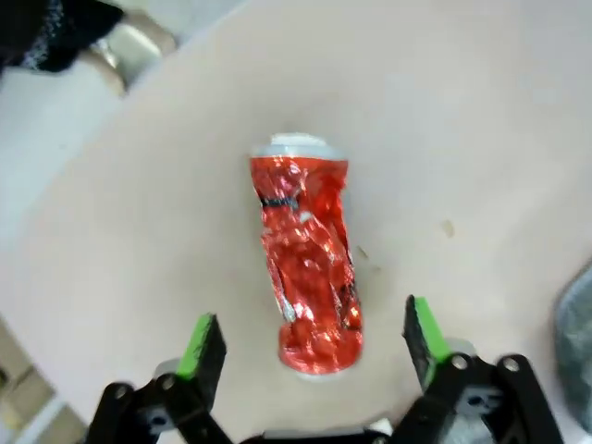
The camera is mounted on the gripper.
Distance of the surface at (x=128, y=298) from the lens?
8.7in
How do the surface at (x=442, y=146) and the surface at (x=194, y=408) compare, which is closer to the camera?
The surface at (x=194, y=408)
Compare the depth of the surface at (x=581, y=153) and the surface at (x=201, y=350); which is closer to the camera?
The surface at (x=201, y=350)
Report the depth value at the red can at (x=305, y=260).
6.7in
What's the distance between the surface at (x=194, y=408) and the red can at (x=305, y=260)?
3.9in
